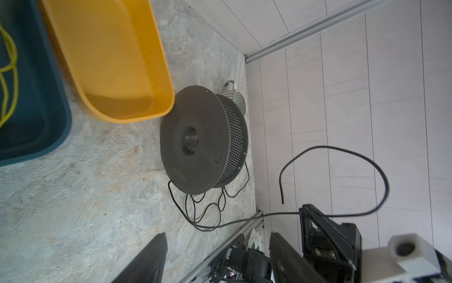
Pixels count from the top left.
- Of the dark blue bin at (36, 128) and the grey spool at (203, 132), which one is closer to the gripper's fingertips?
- The grey spool.
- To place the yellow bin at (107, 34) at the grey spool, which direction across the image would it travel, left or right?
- Right.
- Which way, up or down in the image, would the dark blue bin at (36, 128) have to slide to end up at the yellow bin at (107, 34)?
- Up.
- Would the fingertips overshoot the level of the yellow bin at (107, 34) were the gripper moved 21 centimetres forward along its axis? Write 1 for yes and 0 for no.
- 0
